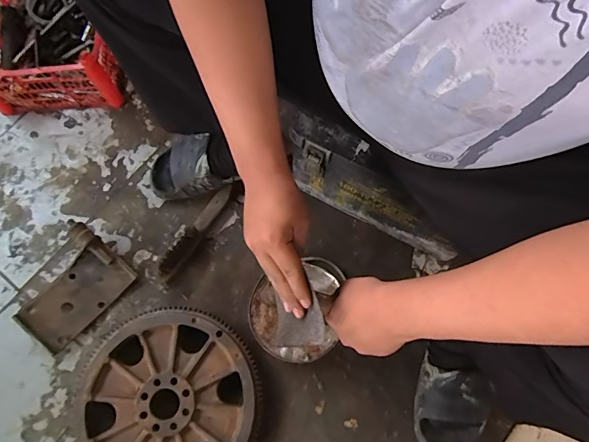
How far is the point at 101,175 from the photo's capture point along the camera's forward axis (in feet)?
2.794

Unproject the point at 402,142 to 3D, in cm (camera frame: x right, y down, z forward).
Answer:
(10.8, -7.8, 40.4)

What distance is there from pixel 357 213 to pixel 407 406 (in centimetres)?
36.3

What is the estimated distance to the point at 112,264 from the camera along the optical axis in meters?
0.791

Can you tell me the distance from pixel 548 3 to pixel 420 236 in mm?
573

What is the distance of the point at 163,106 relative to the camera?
592 mm

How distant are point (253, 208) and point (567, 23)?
0.337m

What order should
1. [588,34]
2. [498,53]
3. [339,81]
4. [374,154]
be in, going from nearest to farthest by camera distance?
[588,34]
[498,53]
[339,81]
[374,154]

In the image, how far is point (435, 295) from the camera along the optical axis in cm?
36.9

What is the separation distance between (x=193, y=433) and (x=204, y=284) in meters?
0.258

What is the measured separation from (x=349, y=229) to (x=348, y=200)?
7.2cm

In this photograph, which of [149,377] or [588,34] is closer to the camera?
[588,34]

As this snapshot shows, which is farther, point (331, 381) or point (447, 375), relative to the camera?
point (331, 381)

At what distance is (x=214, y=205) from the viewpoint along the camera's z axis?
821 millimetres

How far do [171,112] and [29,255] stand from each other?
0.438 meters

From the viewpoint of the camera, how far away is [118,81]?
2.889ft

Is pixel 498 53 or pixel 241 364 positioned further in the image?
pixel 241 364

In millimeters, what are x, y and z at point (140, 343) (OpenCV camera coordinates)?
(-269, 214, 711)

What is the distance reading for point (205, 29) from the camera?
1.284 ft

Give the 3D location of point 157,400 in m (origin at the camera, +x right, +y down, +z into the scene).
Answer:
(-0.226, 0.298, 0.674)

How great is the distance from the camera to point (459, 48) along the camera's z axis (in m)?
0.256

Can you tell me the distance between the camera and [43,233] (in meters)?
0.806

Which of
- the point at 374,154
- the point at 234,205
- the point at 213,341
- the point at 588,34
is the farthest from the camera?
the point at 234,205
